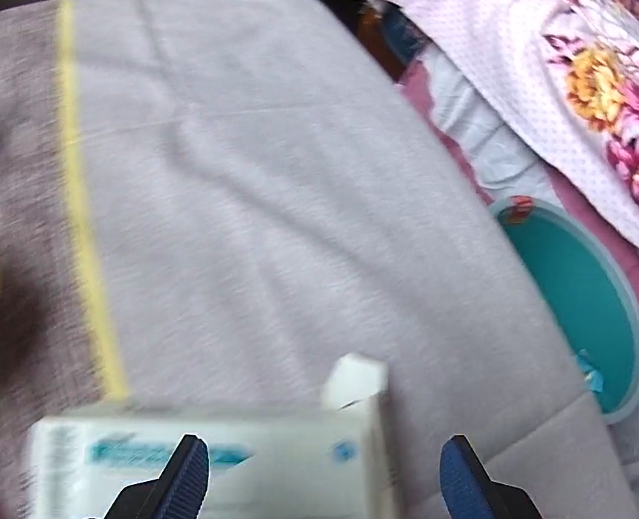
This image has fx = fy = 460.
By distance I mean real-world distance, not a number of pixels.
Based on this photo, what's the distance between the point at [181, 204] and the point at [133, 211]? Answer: 1.0 inches
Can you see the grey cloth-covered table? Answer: Yes
